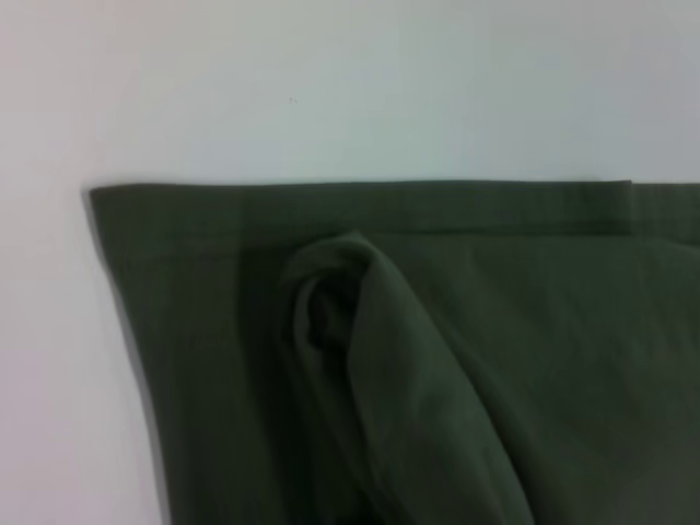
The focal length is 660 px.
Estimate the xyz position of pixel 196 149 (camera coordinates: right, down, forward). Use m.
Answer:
(-0.042, -0.034, 0.191)

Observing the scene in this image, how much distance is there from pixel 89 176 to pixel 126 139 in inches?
0.59

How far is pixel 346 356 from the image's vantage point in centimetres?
20.0

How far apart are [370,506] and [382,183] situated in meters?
0.106

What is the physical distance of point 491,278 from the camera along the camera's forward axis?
0.254 m

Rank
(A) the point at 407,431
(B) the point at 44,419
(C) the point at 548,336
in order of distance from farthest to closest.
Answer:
(C) the point at 548,336 > (A) the point at 407,431 > (B) the point at 44,419

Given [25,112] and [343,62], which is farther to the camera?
[343,62]

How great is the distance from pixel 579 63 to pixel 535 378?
0.535 feet

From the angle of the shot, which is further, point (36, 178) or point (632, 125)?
point (632, 125)

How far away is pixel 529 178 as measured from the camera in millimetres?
284

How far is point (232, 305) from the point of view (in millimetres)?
190

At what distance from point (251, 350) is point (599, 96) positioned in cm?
23.4

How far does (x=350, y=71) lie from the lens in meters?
0.233

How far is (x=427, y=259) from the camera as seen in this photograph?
237 mm

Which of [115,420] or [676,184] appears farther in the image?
[676,184]

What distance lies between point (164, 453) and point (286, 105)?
0.111m

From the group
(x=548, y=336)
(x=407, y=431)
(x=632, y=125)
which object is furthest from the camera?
(x=632, y=125)

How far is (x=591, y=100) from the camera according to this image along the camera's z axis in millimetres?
326

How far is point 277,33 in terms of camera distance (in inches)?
8.57

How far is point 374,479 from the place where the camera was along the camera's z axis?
19.6 cm

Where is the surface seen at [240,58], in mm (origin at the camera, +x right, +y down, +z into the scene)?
(-32, -64, 207)

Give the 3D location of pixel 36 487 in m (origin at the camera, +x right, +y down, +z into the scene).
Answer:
(-0.069, 0.050, 0.152)

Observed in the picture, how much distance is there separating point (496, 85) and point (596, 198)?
2.86 inches
